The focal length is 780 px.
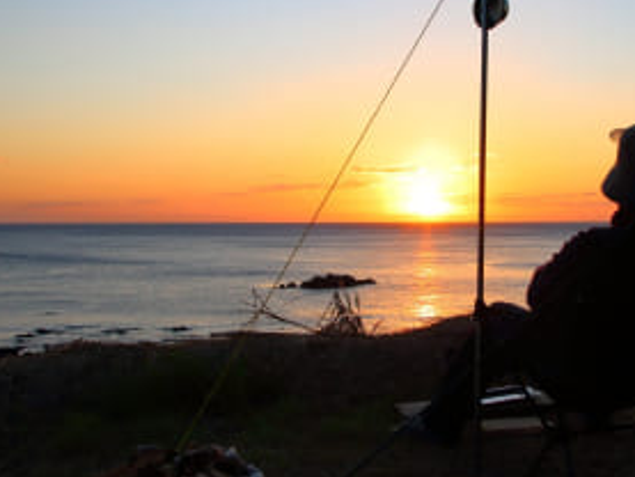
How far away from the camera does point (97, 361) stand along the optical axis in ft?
25.9

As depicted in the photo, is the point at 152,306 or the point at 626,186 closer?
the point at 626,186

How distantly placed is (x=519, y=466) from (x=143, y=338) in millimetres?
16133

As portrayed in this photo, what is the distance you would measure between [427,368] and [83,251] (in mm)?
70445

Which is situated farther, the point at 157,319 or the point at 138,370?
the point at 157,319

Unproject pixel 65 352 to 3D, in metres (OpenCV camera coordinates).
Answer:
(-2.71, 1.23, 9.00)

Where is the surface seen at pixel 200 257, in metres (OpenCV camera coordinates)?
(-8.78, 1.45, 61.74)

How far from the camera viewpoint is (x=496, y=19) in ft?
12.5

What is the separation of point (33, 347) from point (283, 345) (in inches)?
489

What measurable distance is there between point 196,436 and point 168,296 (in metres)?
25.7

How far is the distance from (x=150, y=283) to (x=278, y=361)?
30.7 m

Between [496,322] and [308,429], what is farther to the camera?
[308,429]

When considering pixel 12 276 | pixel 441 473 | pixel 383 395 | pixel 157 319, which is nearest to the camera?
pixel 441 473

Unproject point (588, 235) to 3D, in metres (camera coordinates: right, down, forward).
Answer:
(1.30, -0.02, 3.63)

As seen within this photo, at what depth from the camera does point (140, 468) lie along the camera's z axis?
4.13 m

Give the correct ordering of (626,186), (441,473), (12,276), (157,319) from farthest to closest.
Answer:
(12,276), (157,319), (441,473), (626,186)

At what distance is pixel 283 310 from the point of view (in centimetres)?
2580

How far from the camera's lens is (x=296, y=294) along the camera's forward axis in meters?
31.3

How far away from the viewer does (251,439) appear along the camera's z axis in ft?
19.1

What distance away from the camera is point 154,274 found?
4374 centimetres

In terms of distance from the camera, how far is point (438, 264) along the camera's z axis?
52.7 m

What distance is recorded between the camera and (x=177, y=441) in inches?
233

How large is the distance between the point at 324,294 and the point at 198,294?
5.02 metres
